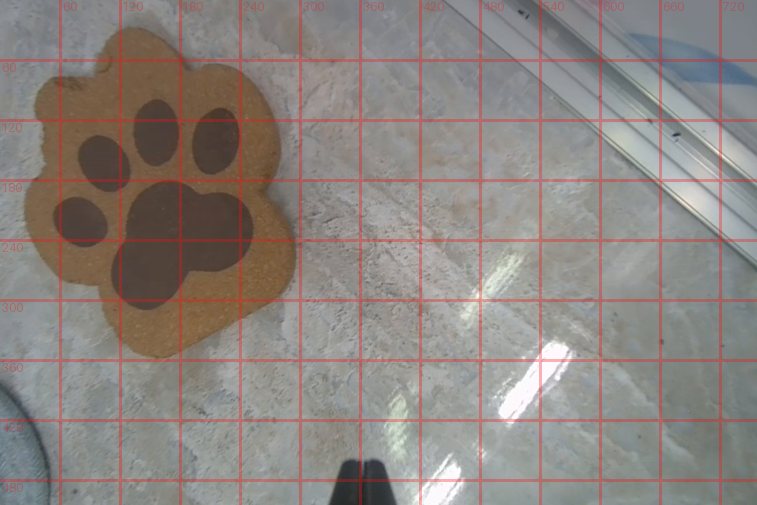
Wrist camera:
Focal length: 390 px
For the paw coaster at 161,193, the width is 11.7 centimeters.
